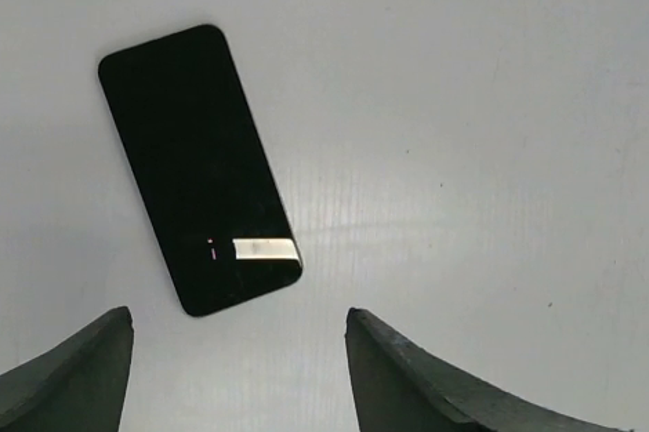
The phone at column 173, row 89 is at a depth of 30.7 centimeters.
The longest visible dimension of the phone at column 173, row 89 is 15.7 centimeters.
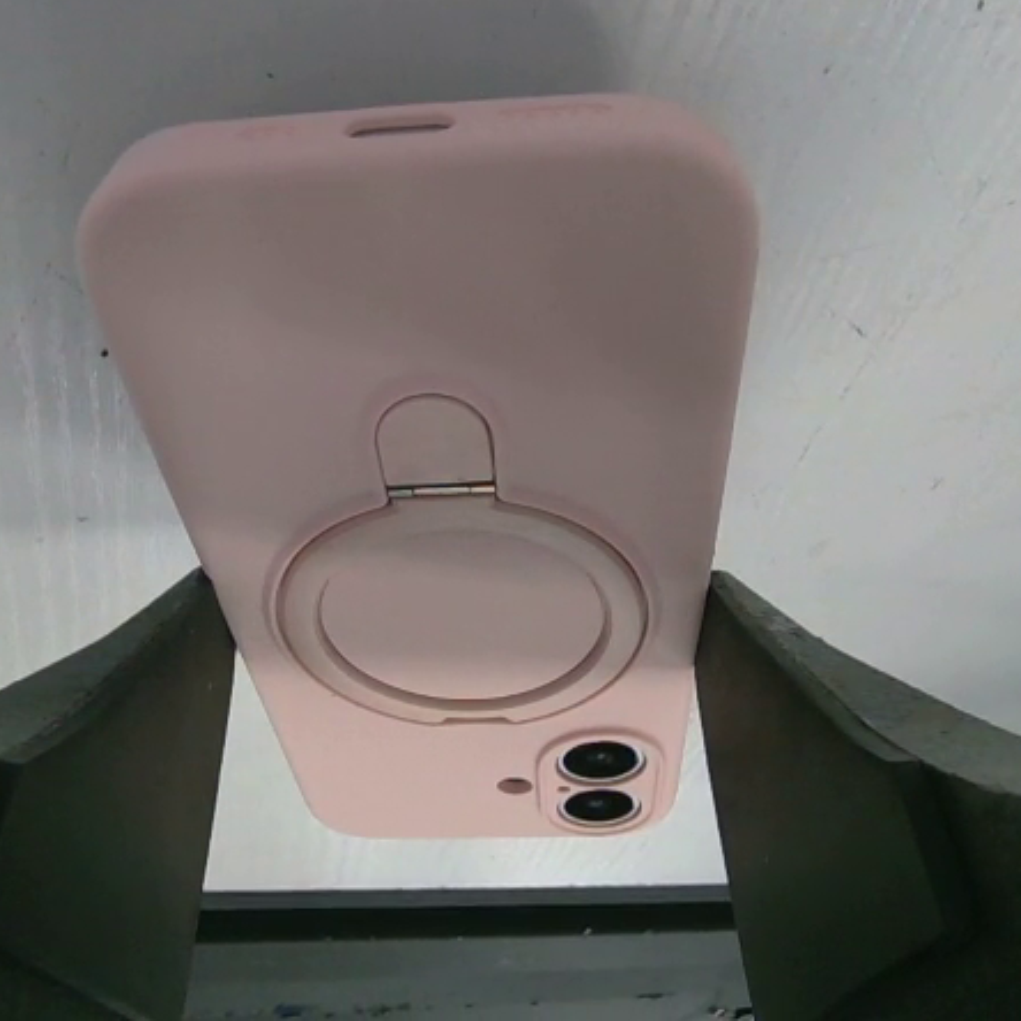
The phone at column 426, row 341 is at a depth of 9.6 centimeters.
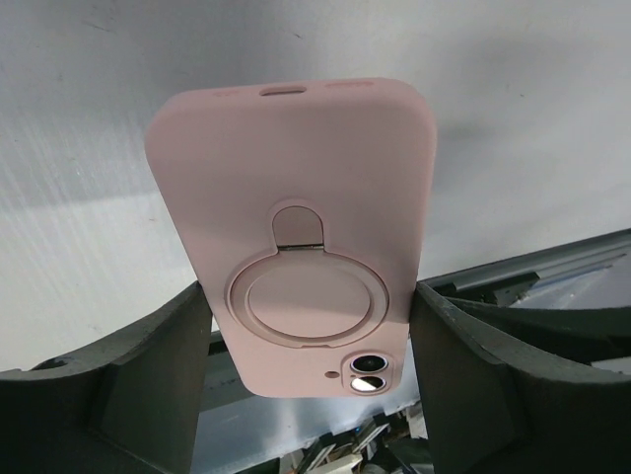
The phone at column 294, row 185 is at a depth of 9.9 centimeters.
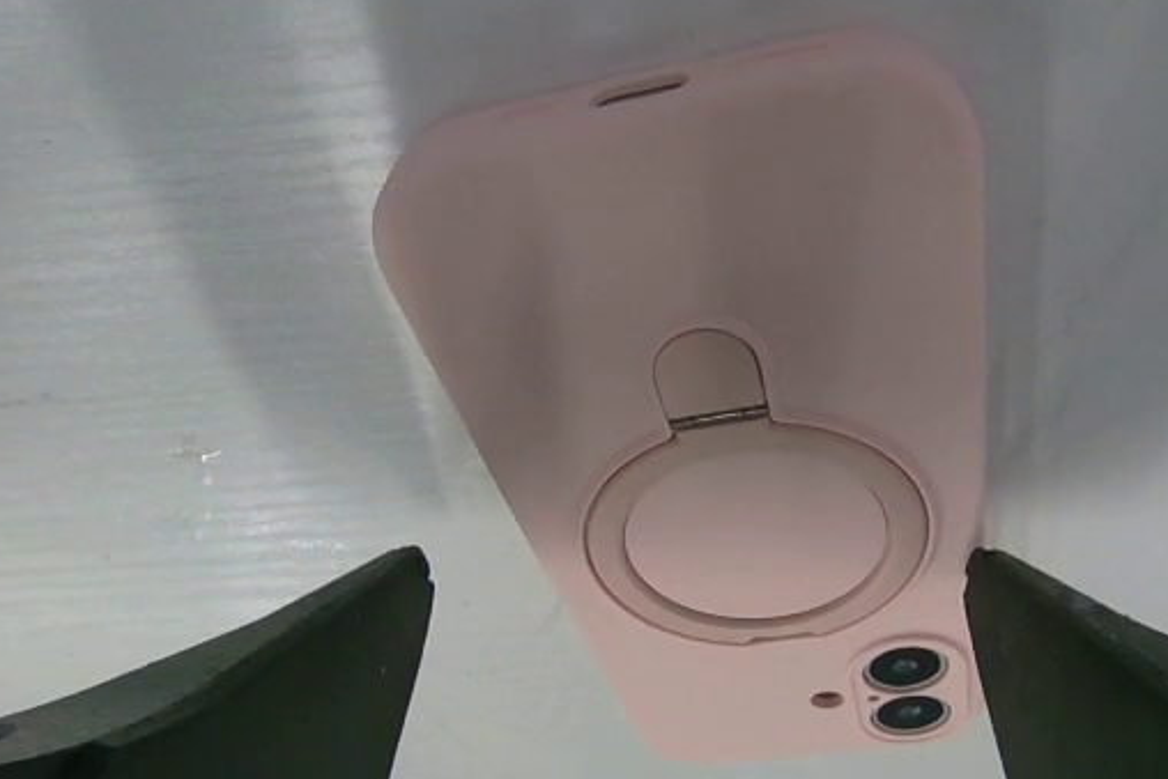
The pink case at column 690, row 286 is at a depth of 11.9 centimeters.
